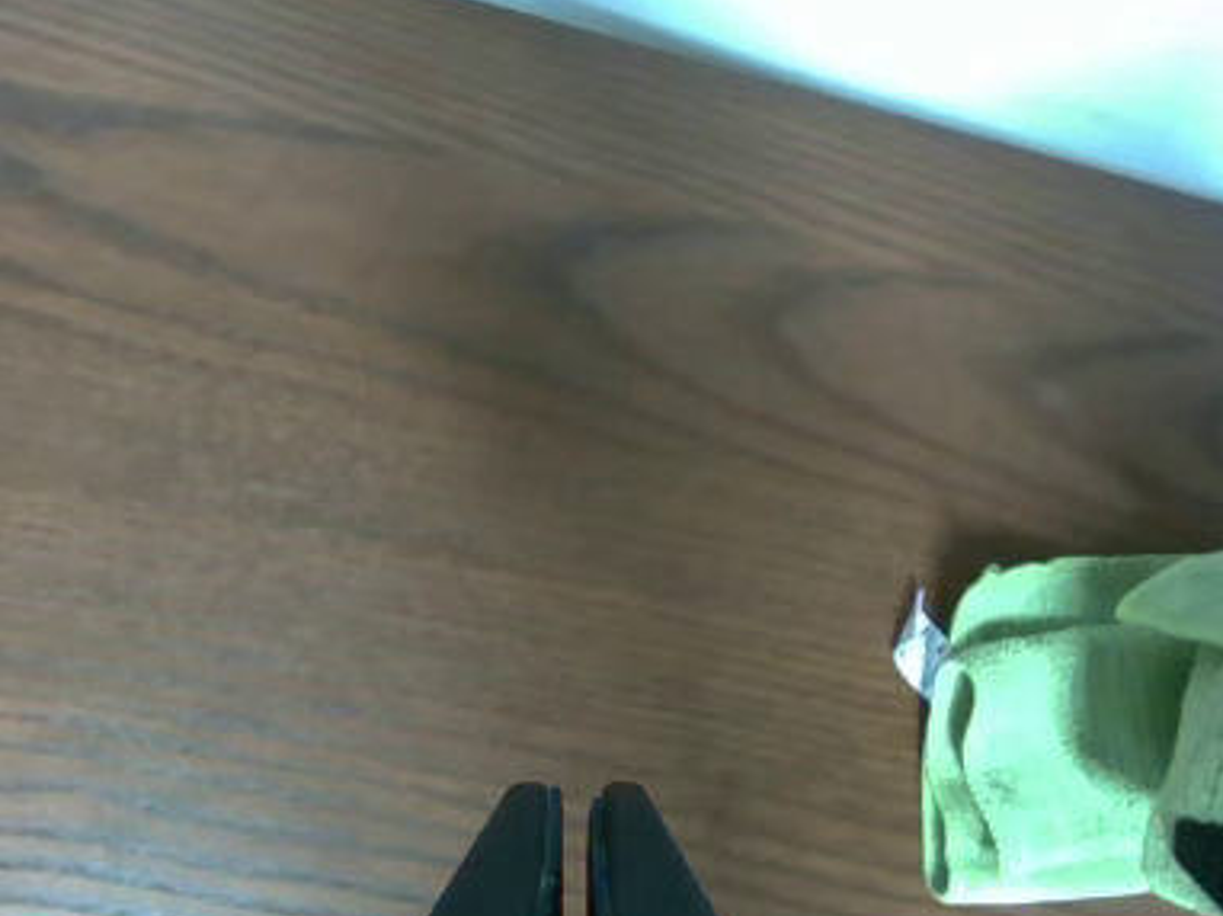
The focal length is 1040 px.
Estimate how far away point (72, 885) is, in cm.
30.8
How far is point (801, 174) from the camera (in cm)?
41.3
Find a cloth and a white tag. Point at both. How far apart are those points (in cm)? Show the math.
Cloth: at (1147, 703), depth ~ 35.7 cm
White tag: at (920, 645), depth ~ 38.3 cm
Gap in the image plane ~ 7.2 cm
Depth gap = 38.3 - 35.7 = 2.6 cm
Straight-line distance = sqrt(gap in the image plane**2 + depth gap**2) = sqrt(7.2**2 + 2.6**2) = 7.7 cm
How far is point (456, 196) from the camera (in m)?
0.378
